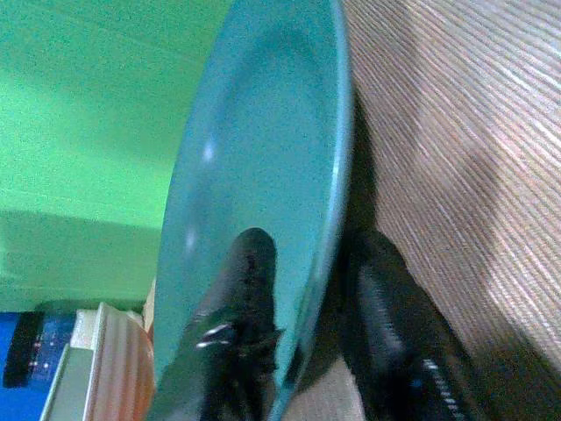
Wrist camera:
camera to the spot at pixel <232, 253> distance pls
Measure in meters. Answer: 0.085m
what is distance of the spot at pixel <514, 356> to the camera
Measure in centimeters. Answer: 7.2cm
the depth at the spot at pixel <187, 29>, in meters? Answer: 0.286m
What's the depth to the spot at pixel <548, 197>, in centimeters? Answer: 7.2cm
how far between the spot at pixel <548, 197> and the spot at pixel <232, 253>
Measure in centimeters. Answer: 6.8cm
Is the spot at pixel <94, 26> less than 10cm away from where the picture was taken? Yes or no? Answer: no
